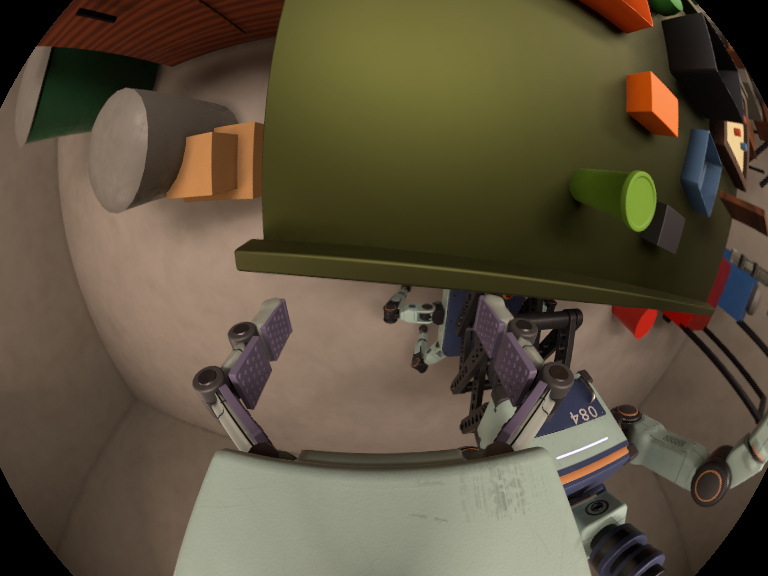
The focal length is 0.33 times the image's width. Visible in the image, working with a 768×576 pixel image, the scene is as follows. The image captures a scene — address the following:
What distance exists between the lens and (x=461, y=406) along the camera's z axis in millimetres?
1630

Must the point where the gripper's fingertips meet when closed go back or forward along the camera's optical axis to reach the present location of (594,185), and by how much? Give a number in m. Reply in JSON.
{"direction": "forward", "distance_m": 0.081}

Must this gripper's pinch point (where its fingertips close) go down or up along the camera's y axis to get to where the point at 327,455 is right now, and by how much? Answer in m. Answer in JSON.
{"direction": "down", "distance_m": 0.024}

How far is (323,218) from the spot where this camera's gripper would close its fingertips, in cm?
21.0

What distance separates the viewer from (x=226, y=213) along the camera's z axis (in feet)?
3.33

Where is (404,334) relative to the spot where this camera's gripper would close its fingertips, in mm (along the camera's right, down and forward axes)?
(108, 229, 1182)

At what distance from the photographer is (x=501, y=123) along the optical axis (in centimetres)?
24.6

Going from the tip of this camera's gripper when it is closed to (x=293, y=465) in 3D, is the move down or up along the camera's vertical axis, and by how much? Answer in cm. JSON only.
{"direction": "down", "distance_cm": 2.2}

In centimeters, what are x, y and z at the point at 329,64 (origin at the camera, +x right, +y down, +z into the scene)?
(-6.4, -26.4, 21.5)

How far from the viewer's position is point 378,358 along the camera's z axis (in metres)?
1.40

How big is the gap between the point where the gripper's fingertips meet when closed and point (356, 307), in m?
1.12

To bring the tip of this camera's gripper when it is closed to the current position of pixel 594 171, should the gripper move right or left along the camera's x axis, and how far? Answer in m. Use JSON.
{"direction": "right", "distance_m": 0.272}

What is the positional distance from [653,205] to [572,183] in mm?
123

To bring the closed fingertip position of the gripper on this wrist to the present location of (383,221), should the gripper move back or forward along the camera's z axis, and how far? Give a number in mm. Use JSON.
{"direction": "forward", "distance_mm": 170}

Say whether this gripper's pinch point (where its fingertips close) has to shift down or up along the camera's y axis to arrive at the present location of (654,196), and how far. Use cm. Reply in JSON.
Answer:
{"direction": "up", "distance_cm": 12.0}

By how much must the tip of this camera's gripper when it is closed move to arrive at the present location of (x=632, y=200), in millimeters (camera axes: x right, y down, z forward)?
(268, -108, 30)

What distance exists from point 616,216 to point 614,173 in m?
0.05

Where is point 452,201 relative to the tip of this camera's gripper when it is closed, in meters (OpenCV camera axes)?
(0.086, -0.121, 0.157)

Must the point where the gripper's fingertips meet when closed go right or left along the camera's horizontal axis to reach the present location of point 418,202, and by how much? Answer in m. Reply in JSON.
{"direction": "right", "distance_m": 0.043}

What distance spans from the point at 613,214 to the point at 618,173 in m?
0.05
